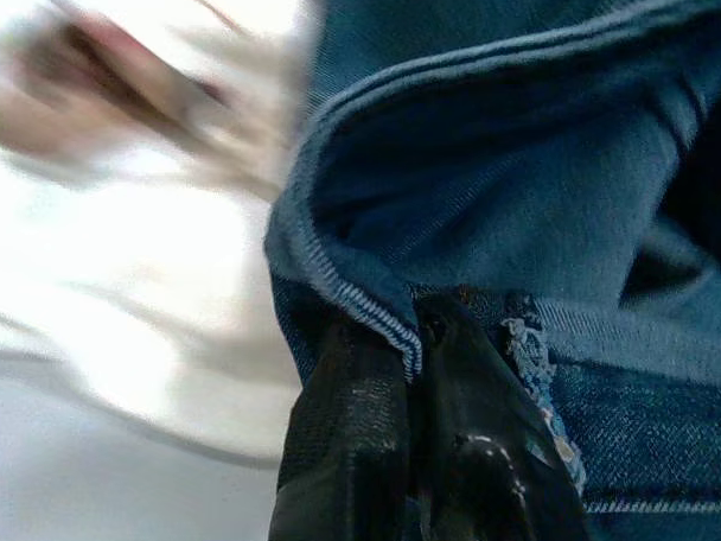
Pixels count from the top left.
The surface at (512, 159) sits 10.5 cm from the camera.
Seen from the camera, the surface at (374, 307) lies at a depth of 6.8 cm.
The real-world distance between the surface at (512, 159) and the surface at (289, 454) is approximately 7.7 cm.
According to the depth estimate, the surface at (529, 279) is 10.3 cm from the camera.
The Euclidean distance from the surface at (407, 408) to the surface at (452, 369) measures 0.8 cm.
